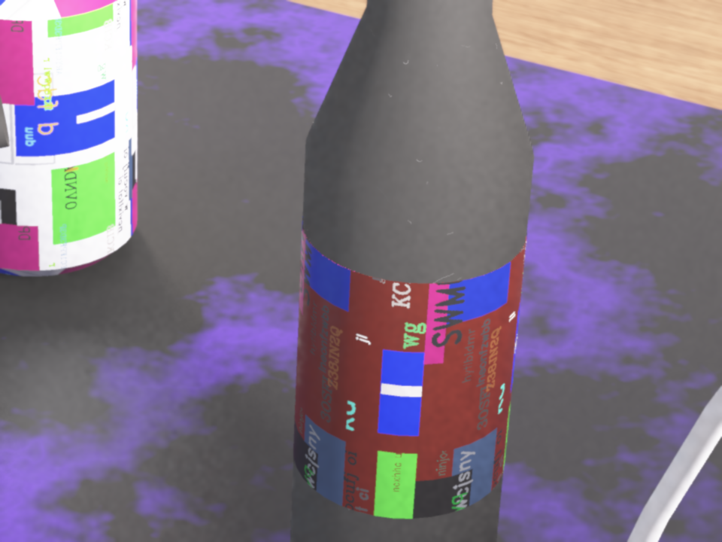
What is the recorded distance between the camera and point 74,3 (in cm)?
74.1

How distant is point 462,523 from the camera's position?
624mm

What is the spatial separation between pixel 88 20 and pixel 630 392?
0.217m

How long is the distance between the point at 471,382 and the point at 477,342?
0.012m

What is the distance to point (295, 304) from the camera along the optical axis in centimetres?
78.4

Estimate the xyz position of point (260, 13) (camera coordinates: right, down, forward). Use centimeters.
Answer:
(-4.4, -11.2, 98.8)

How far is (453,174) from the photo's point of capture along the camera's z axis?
56.5 centimetres

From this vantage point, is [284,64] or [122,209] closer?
[122,209]

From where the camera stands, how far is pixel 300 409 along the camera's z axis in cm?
62.2

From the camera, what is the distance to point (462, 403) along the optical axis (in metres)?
0.601

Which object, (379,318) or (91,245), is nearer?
(379,318)

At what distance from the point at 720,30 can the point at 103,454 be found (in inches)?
103.06

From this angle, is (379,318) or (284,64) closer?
(379,318)

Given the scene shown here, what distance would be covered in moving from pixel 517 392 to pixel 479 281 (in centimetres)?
16.6

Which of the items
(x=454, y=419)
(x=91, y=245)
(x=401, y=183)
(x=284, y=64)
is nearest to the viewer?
(x=401, y=183)

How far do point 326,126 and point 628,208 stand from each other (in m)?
0.297

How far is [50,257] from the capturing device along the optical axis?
2.566ft

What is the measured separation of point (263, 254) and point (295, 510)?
18.7cm

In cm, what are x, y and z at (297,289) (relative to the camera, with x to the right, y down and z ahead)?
(-2.2, 0.6, 79.3)

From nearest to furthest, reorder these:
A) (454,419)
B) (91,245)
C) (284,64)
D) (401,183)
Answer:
(401,183) → (454,419) → (91,245) → (284,64)

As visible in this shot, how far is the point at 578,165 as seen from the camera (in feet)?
2.893

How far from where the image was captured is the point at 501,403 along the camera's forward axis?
2.019 ft

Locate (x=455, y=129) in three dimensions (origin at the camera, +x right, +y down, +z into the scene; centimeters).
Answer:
(2.4, -3.5, 56.3)
